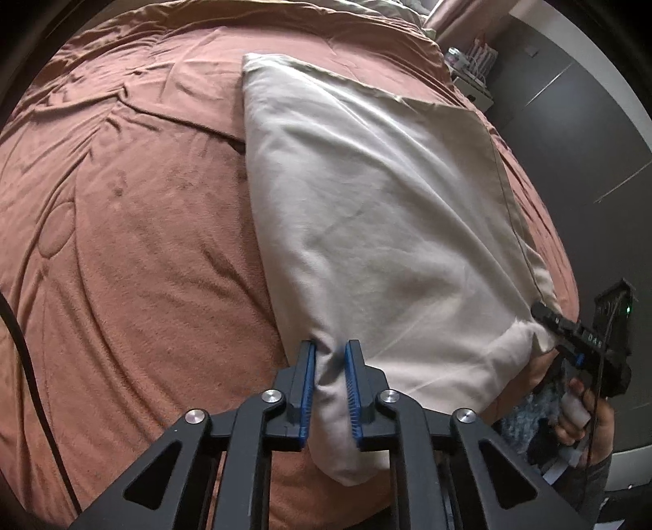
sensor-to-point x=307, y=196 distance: 14 cm.
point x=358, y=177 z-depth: 16 cm.
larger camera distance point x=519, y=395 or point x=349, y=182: Point x=519, y=395.
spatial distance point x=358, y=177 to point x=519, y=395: 28 cm.
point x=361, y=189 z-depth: 16 cm.
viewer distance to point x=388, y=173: 17 cm.
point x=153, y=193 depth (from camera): 15 cm.
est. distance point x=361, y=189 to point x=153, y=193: 15 cm.
